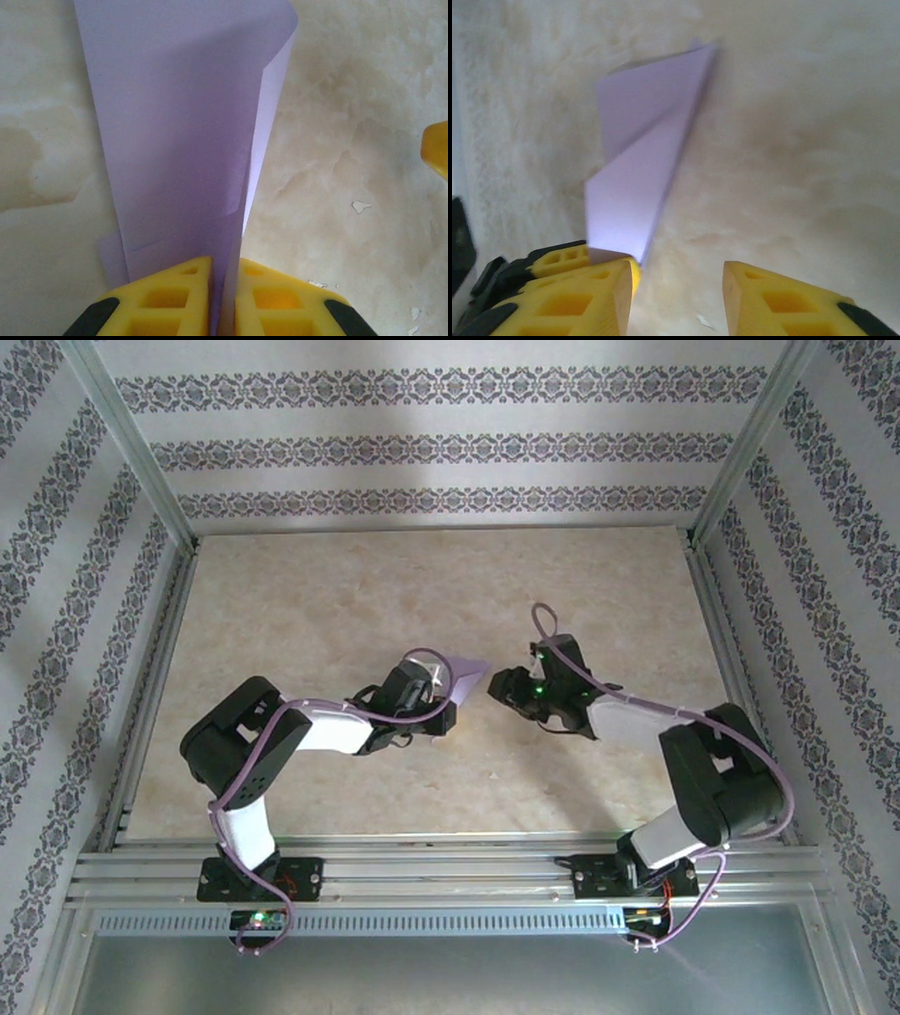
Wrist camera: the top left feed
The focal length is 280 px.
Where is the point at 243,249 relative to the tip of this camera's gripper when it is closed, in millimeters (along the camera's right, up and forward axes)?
(9, 3, 14)

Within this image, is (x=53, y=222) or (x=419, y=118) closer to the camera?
(x=53, y=222)

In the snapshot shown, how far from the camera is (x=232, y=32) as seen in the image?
0.124m

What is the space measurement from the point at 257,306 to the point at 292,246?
0.056 metres

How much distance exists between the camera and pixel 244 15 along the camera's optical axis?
129mm

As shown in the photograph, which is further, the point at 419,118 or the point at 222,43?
the point at 419,118

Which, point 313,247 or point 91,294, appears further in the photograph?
point 313,247

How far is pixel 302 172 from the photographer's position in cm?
13.1

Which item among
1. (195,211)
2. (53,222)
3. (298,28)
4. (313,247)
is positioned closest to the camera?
(53,222)

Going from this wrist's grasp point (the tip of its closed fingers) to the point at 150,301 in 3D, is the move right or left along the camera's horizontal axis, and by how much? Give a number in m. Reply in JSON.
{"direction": "left", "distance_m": 0.018}

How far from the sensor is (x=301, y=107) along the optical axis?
0.137 metres

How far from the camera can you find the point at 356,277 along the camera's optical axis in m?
0.137

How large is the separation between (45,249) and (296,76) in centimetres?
12.9

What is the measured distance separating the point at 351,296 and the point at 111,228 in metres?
0.118

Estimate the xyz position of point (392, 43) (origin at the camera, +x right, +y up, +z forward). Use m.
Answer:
(0.124, 0.091, 0.196)

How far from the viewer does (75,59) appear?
0.089 m

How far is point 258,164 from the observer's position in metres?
0.118

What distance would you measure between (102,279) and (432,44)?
0.968ft

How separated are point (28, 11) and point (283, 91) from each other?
103 millimetres

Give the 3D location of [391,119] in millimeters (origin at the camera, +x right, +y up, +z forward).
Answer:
(112, 33, 177)

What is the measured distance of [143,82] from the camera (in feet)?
0.321

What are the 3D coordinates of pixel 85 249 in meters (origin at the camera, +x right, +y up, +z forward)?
(-0.040, -0.024, 0.081)

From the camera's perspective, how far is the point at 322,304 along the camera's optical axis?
2.41 inches

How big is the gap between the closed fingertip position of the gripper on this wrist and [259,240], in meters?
0.025

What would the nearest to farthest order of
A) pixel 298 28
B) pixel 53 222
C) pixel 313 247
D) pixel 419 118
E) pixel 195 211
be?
pixel 53 222 < pixel 195 211 < pixel 313 247 < pixel 298 28 < pixel 419 118

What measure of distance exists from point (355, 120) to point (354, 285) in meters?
0.089

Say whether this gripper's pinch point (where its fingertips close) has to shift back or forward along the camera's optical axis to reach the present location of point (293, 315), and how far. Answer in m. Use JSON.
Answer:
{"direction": "back", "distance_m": 0.036}
